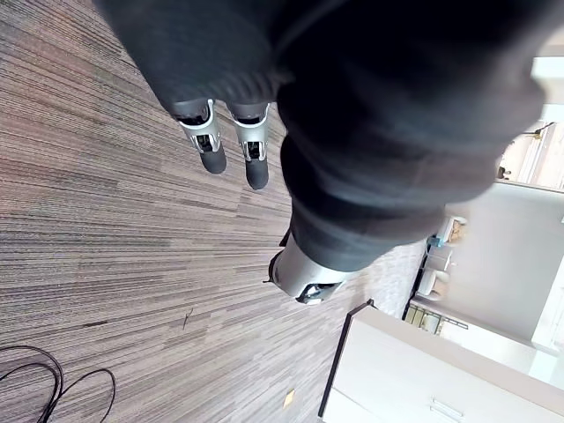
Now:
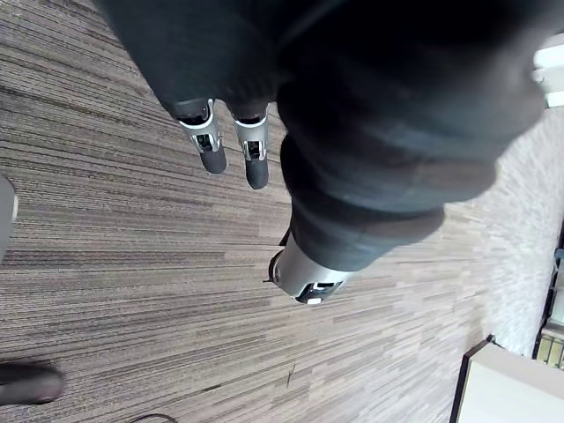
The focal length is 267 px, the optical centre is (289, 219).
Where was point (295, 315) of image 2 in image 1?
[197, 260]
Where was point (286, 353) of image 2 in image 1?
[184, 297]
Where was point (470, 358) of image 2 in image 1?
[352, 316]
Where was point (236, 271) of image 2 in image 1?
[133, 205]
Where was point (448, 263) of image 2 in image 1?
hidden
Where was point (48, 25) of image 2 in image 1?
out of view
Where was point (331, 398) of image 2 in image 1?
[227, 342]
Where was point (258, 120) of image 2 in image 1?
on the gripper
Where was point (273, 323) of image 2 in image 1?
[172, 265]
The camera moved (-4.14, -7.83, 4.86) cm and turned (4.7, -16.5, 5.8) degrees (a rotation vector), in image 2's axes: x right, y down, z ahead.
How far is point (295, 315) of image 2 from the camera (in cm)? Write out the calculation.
Same point in image 1: (197, 260)
Lens distortion: small
Without the rotation = (197, 260) rotated by (-4.7, 16.5, -5.8) degrees = (282, 285)
Parallax in y = 285 − 315 = -30 px
Pixels from centre = 285 − 219 = 66 px
Depth = (focal length × move down − pixels from centre × move ahead) / parallax = (267 × (-7.83) − 66 × 4.86) / (-30) = (-2090.61 − 320.76) / (-30) = -2411.37 / (-30) = 80.4 cm
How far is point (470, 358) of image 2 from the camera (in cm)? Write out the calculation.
Same point in image 1: (352, 316)
Lens distortion: small
Without the rotation = (352, 316) rotated by (-4.7, 16.5, -5.8) degrees = (459, 344)
Parallax in y = 344 − 358 = -14 px
Pixels from centre = 344 − 219 = 125 px
Depth = (focal length × move down − pixels from centre × move ahead) / parallax = (267 × (-7.83) − 125 × 4.86) / (-14) = (-2090.61 − 607.5) / (-14) = -2698.11 / (-14) = 192.7 cm
